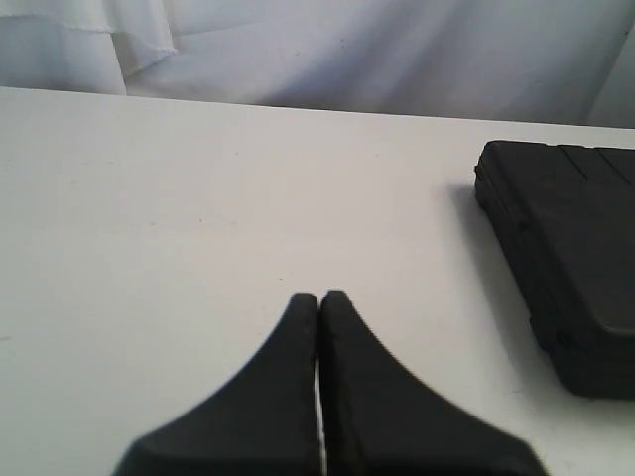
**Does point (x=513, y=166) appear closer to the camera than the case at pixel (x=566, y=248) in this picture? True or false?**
False.

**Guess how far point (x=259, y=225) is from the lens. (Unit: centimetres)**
Around 45.0 cm.

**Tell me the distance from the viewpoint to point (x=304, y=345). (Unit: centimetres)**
Around 8.9 cm.

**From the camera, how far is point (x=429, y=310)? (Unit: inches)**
Around 14.6 in.

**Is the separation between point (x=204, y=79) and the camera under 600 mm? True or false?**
False.

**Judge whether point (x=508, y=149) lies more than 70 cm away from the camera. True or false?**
False.

